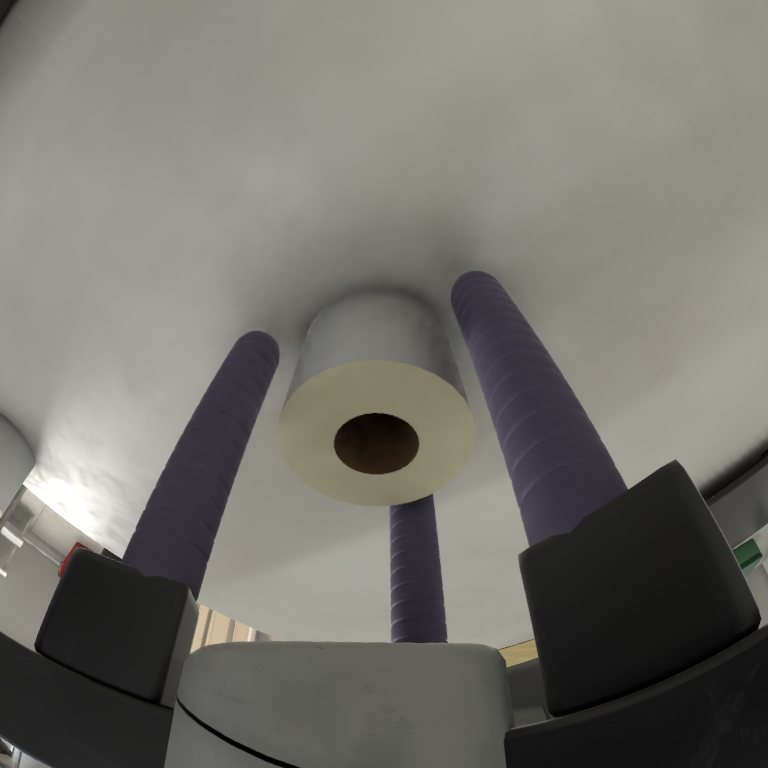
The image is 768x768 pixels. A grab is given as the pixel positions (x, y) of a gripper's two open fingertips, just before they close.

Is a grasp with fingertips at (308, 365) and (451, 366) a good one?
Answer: No

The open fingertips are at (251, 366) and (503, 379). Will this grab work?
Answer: Yes

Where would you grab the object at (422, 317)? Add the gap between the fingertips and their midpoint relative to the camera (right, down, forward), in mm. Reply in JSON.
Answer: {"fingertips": [[267, 386], [488, 385]], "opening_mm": 80, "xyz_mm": [-2, 1, 135]}

